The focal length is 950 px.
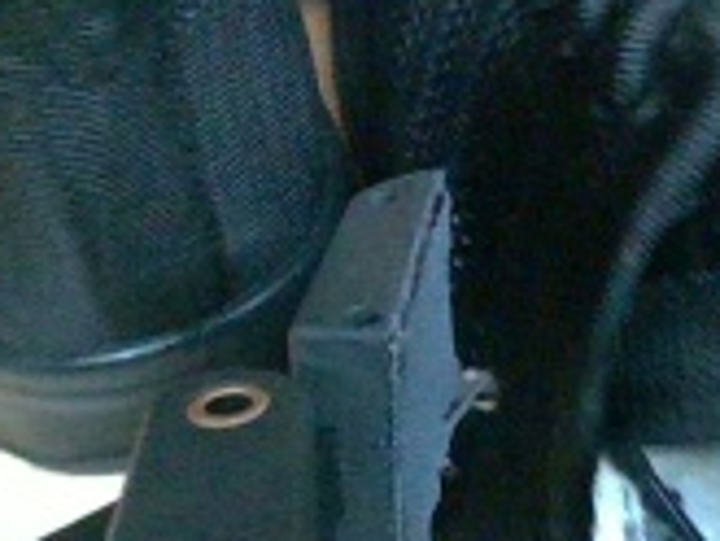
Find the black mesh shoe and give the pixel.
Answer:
[569,93]

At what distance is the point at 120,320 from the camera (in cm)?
14.5

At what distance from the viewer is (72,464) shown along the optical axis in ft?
0.561

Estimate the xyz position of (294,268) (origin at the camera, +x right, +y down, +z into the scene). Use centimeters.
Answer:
(-1.0, -0.1, 15.7)

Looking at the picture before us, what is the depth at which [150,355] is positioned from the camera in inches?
5.95

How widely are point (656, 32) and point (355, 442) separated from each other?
73 mm

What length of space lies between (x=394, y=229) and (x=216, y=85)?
0.163 ft

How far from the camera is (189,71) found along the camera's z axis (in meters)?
0.126

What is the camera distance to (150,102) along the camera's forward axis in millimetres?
125

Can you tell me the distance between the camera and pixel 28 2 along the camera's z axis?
10.9 centimetres

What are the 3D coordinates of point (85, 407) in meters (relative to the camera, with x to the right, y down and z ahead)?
(-0.042, 0.021, 0.157)

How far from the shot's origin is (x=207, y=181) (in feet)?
0.455

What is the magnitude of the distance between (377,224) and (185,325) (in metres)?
0.066

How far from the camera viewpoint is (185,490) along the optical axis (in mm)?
65
